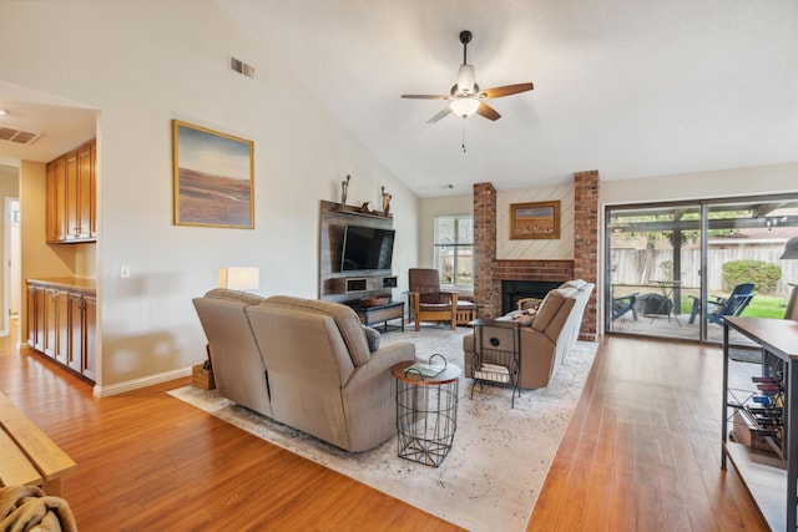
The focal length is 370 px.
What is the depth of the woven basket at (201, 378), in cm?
348.2
